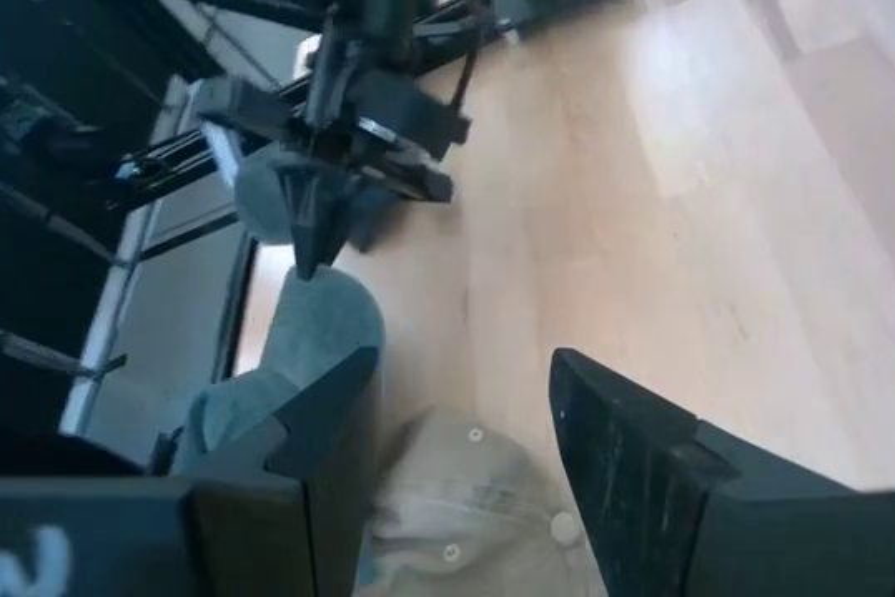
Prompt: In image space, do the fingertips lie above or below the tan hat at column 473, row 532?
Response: Above.

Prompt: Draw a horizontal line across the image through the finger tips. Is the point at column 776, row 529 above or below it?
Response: Below.

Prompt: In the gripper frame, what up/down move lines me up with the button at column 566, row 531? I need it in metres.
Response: 0.150 metres down.

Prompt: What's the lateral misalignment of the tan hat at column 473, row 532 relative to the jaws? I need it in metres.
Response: 0.021 metres to the right.

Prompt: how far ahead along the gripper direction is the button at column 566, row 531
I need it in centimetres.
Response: ~11.7 centimetres.

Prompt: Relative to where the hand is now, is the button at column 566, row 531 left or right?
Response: Right.

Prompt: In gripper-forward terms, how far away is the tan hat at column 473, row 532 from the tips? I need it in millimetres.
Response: ~121 millimetres.

